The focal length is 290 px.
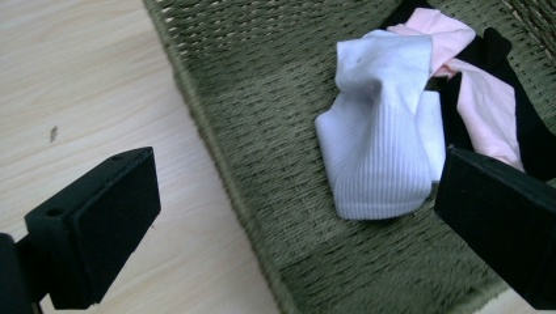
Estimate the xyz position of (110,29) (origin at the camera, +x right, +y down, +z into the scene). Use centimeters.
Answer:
(-17.7, -13.6, 29.8)

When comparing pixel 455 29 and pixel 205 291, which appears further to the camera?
pixel 455 29

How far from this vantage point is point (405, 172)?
0.20 meters

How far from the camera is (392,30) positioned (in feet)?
0.93

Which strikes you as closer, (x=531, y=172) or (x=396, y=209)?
(x=396, y=209)

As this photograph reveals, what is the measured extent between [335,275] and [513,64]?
0.987 feet

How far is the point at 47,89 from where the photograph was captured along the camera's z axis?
275 millimetres

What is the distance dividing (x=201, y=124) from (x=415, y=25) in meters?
0.27

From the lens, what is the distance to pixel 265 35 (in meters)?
0.30

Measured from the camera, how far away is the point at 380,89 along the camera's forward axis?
0.687 ft

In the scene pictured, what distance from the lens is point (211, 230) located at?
246 mm

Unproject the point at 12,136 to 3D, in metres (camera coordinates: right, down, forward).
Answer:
(-0.244, -0.019, 0.259)

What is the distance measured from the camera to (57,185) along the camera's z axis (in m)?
0.25

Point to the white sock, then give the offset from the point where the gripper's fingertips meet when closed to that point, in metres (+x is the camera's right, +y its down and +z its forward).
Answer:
[380,151], offset (0.065, -0.006, 0.094)

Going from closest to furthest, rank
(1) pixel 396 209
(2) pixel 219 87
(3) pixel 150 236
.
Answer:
(1) pixel 396 209
(3) pixel 150 236
(2) pixel 219 87

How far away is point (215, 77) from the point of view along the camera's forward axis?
281mm

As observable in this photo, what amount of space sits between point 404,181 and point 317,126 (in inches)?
3.65

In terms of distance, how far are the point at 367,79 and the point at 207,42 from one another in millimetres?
150
